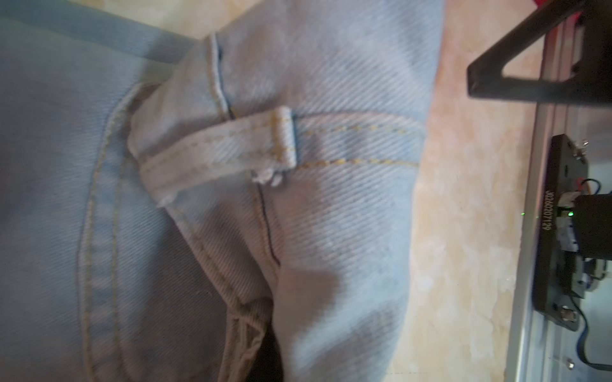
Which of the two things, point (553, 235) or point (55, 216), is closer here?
point (55, 216)

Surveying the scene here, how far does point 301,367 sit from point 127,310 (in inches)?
3.14

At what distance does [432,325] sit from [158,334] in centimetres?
17.6

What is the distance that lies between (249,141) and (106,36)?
9.5 centimetres

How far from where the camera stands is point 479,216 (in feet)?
0.627

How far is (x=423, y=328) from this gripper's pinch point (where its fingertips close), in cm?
11.5

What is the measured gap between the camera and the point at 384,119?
5.5 centimetres

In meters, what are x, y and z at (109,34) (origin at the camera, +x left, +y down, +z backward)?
(0.087, -0.065, -0.096)

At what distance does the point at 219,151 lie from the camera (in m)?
0.065

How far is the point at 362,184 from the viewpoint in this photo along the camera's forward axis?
2.22 inches

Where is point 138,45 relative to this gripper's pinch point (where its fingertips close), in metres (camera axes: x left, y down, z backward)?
(0.077, -0.113, -0.005)

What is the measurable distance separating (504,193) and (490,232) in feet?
0.148

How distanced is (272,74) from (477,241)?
0.220 meters

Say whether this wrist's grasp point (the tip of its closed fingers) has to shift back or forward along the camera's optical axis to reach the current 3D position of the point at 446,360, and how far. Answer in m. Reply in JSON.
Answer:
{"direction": "forward", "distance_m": 0.065}

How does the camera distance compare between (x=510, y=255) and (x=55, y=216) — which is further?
(x=510, y=255)

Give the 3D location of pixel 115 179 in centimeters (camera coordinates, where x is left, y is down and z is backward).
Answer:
(7.7, -0.3, -8.8)

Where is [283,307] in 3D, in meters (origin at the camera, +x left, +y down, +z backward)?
(0.006, 0.034, -0.065)

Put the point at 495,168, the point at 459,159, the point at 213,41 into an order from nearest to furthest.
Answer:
the point at 213,41, the point at 459,159, the point at 495,168

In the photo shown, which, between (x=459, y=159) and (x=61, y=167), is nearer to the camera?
(x=61, y=167)

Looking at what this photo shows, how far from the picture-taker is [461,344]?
16.8cm

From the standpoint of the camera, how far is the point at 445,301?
6.52 inches

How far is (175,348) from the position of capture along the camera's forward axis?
96 mm

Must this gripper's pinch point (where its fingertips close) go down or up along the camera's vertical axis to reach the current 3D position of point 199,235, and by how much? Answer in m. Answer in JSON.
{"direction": "up", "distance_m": 0.033}

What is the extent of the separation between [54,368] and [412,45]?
159mm

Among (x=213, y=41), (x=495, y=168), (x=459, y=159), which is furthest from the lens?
(x=495, y=168)

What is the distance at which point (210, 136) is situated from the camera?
0.211 feet

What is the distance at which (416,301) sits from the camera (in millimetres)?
155
